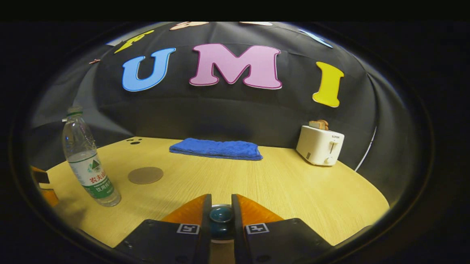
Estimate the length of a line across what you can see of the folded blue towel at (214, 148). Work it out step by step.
Actual size ≈ 36.2 cm
Endpoints: (170, 146), (259, 151)
Size in the image = √((259 − 170)² + (151 − 146)²) = 89 px
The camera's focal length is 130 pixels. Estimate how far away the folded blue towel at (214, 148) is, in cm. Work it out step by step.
Depth = focal length × actual size ÷ size in the image = 130 × 36.2 ÷ 89 = 52.9 cm
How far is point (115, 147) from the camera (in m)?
0.510
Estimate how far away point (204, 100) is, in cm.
53.8
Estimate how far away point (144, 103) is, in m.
0.566
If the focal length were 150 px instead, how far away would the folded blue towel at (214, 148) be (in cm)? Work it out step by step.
Depth = focal length × actual size ÷ size in the image = 150 × 36.2 ÷ 89 = 61.0 cm
